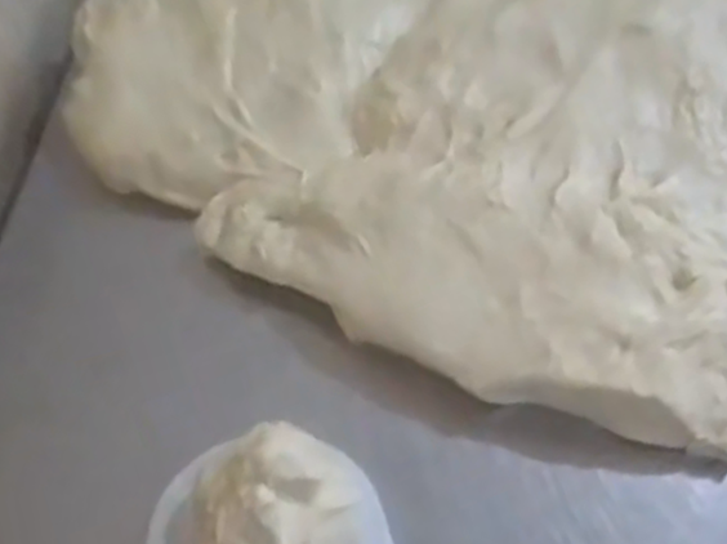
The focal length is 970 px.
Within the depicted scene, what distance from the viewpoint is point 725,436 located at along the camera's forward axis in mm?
609

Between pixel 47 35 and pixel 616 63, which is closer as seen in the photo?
pixel 616 63

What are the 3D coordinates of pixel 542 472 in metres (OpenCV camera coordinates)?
(0.120, 0.135, 0.634)

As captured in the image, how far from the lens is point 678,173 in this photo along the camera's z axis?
67.9 cm

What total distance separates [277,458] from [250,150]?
28.4 centimetres

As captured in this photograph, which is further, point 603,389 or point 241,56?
point 241,56

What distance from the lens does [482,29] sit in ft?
2.471

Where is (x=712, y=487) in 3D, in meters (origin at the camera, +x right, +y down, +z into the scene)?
(0.233, 0.145, 0.618)

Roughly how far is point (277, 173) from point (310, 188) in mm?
33

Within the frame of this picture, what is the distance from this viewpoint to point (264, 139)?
0.749 meters

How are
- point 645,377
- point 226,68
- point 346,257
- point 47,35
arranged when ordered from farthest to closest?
point 47,35 > point 226,68 > point 346,257 > point 645,377

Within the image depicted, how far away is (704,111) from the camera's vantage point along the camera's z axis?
695 mm

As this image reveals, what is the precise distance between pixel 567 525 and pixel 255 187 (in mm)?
328

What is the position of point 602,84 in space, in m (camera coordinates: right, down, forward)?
(0.179, -0.141, 0.717)

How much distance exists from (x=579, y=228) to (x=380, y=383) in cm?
17.6

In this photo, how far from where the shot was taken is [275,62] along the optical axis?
2.517 feet

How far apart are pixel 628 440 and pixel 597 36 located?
31.0cm

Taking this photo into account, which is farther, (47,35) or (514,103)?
(47,35)

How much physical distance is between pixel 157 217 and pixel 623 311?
0.373 m

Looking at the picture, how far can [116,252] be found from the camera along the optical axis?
765 mm

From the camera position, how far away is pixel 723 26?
725 mm

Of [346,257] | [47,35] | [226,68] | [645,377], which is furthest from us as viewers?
[47,35]

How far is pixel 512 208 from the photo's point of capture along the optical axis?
2.169 ft
